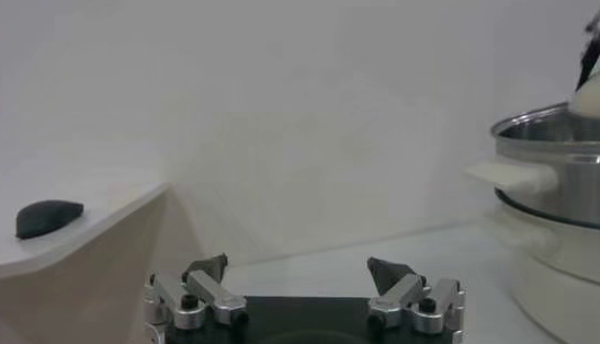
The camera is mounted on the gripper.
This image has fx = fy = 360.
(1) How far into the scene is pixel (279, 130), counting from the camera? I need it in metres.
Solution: Approx. 0.671 m.
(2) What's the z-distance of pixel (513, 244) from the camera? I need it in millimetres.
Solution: Approx. 363 mm.
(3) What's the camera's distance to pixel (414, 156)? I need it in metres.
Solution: Approx. 0.675 m.
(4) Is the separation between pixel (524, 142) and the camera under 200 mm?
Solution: No.
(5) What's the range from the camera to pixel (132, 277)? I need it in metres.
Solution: Approx. 0.763 m.
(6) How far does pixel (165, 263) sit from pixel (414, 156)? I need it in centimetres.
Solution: Approx. 55.1 cm.
